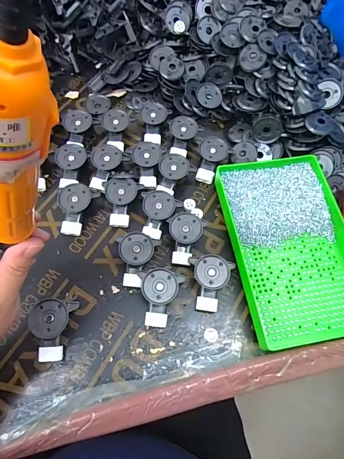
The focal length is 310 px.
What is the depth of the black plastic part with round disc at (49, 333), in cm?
35.3
